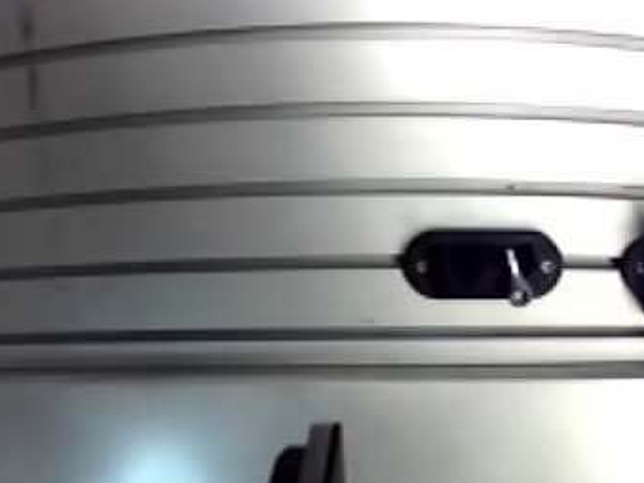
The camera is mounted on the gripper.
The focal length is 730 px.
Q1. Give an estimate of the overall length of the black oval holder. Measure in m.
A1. approx. 0.107 m

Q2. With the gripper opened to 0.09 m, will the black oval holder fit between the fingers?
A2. yes

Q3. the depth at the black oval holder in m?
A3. approx. 0.457 m

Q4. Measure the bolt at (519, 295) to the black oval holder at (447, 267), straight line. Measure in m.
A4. approx. 0.051 m

